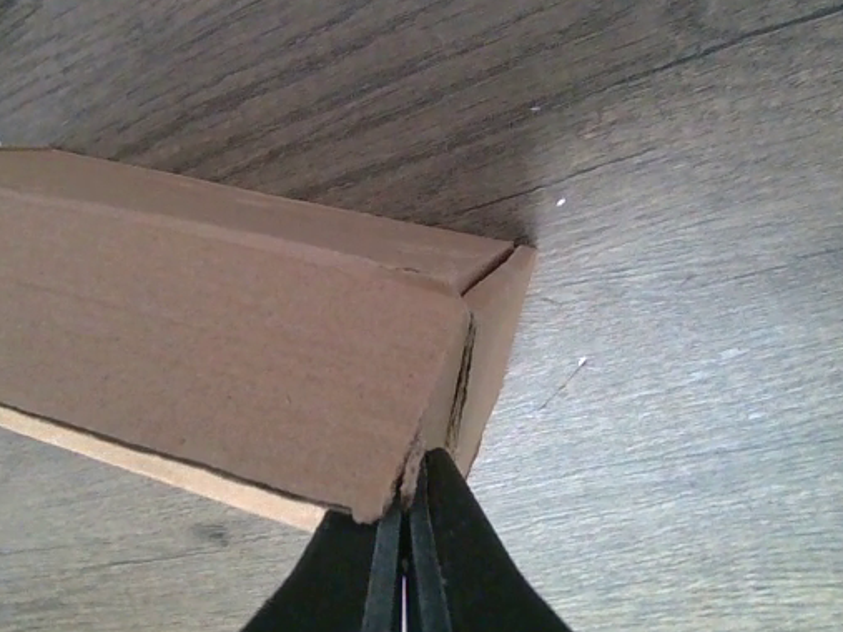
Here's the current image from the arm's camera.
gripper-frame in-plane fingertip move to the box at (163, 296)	left: 3.8 cm, up: 2.2 cm
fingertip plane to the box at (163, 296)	1.8 cm
